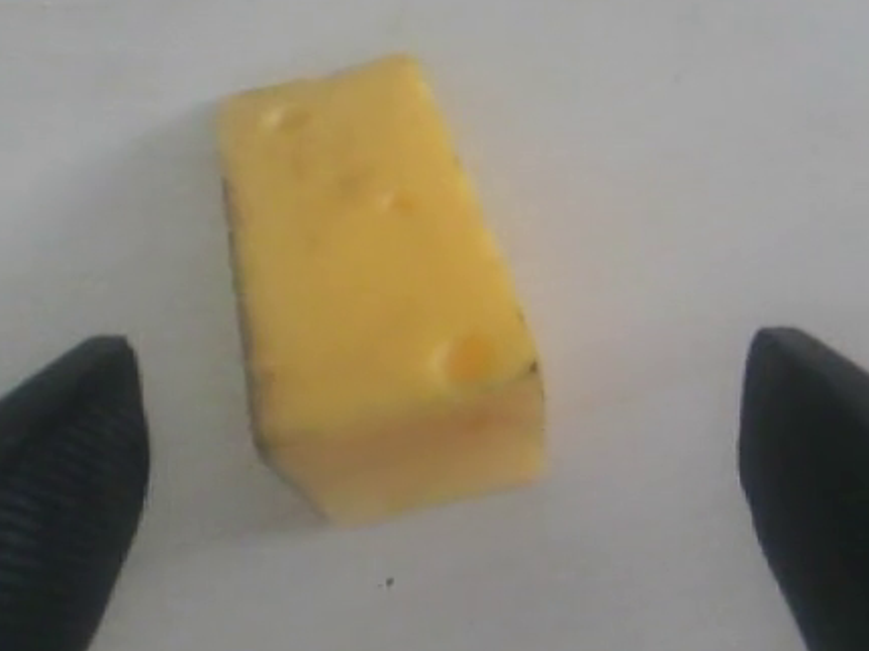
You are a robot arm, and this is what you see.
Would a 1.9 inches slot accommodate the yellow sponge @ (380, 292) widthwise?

Yes

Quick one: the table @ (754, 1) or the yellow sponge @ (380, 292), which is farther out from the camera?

table

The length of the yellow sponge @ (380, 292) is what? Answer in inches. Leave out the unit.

2.6

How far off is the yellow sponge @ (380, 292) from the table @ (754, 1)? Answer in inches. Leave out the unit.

3.5

